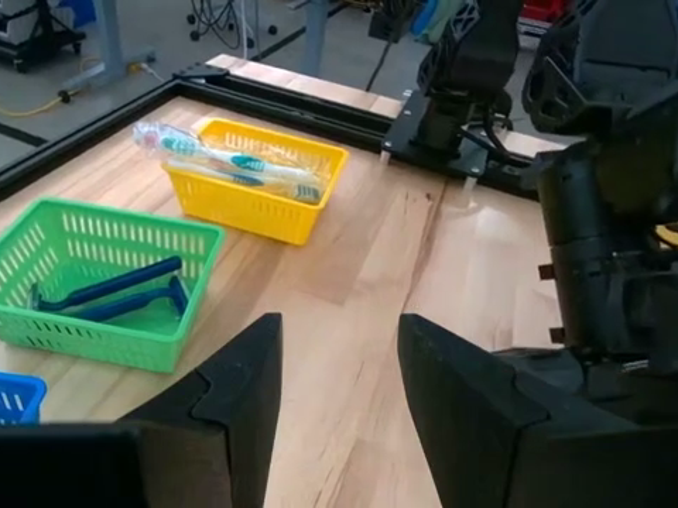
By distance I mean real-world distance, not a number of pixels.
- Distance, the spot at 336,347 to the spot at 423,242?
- approx. 6.6 inches
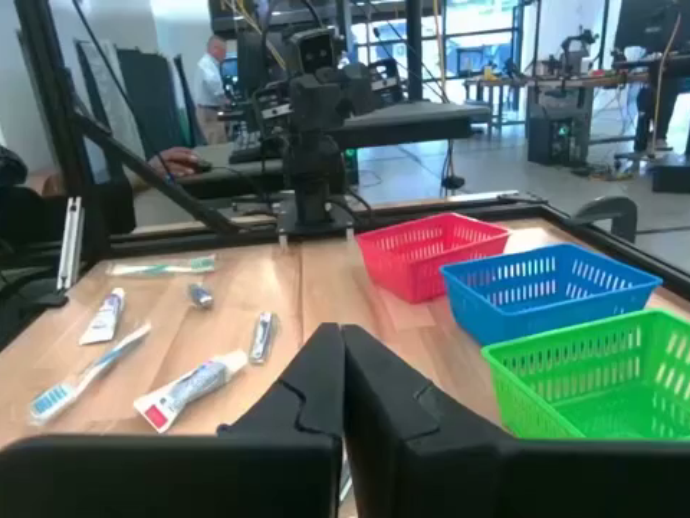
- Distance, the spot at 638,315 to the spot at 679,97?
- approx. 189.7 inches
